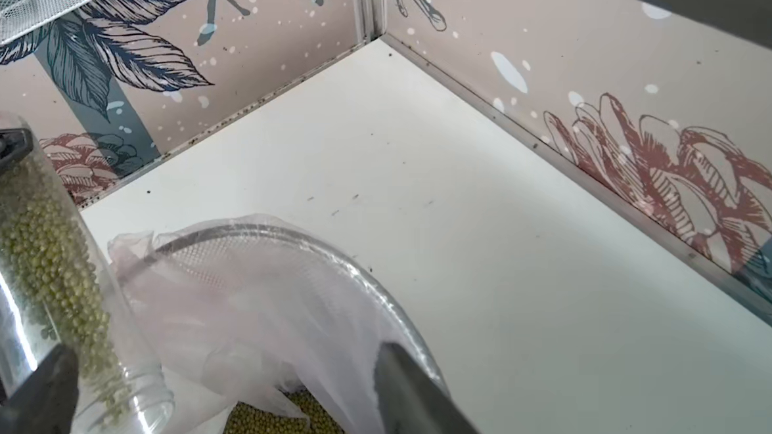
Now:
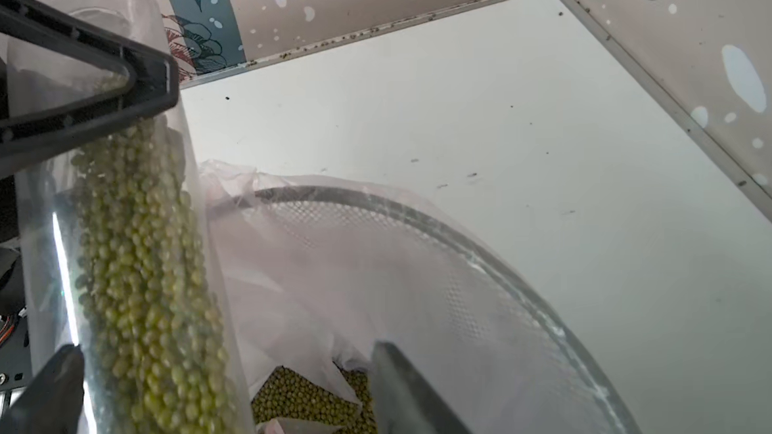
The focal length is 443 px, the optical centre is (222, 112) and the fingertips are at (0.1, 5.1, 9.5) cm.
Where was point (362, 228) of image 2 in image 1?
[239, 252]
